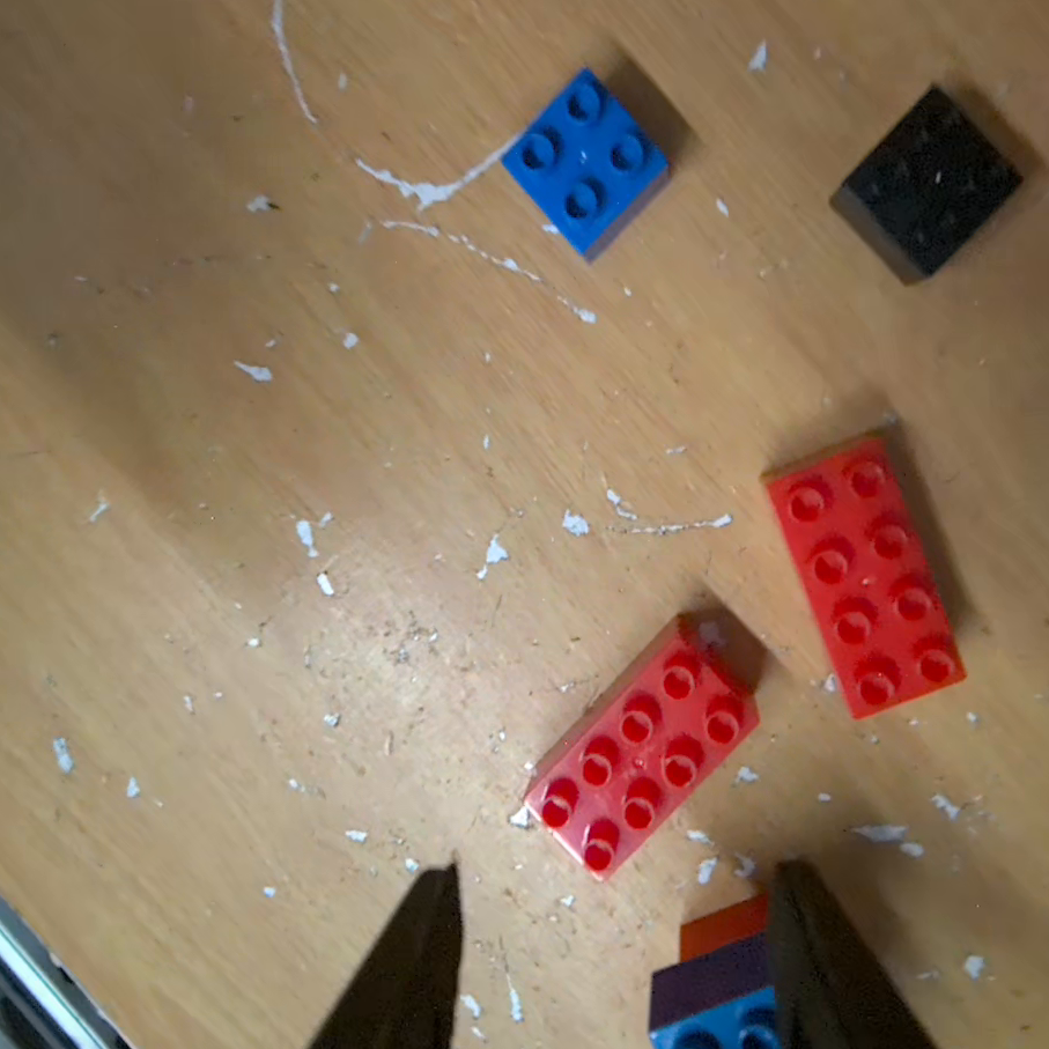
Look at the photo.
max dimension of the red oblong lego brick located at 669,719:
6.5 centimeters
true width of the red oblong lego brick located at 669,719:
3.3 centimeters
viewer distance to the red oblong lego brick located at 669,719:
21.1 centimeters
